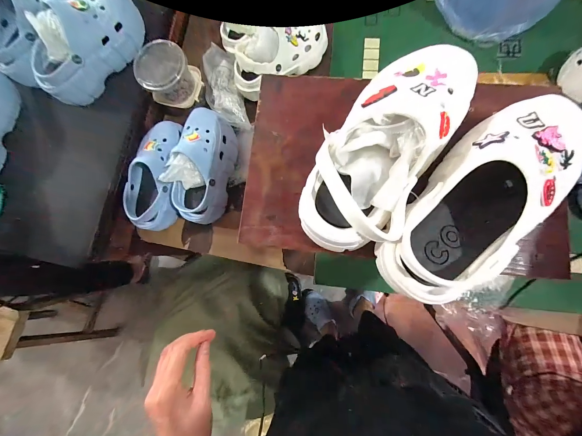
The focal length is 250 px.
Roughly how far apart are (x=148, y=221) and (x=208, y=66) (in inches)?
15.89

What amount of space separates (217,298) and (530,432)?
0.96 m

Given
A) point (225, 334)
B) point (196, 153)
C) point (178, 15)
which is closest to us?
point (196, 153)

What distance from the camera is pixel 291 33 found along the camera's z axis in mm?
572

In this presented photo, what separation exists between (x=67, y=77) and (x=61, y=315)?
1299 millimetres

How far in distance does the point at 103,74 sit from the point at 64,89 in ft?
0.26

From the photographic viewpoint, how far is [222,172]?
0.57m

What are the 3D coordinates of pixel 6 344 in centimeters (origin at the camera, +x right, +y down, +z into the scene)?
(-92.9, 41.2, 81.3)

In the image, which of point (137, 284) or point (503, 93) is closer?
point (503, 93)

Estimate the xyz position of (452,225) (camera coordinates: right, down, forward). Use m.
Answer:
(0.164, 0.007, 0.253)

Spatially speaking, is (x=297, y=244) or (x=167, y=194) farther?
(x=167, y=194)

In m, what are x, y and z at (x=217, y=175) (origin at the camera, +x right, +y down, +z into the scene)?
(-0.163, -0.094, 0.555)

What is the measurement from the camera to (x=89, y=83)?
0.53 metres

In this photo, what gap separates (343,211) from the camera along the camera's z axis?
243mm

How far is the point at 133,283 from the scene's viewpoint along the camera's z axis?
127.3 centimetres

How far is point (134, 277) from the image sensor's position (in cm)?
127.6

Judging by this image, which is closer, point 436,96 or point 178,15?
point 436,96

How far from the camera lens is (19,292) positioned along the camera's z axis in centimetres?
98.7

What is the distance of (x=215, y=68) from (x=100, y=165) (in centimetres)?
38.5

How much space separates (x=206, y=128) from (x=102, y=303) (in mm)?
1161

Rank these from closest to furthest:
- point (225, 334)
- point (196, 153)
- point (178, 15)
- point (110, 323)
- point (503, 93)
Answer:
point (503, 93) < point (196, 153) < point (178, 15) < point (225, 334) < point (110, 323)

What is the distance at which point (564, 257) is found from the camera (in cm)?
28.9

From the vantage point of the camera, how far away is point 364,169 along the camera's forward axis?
0.24 metres
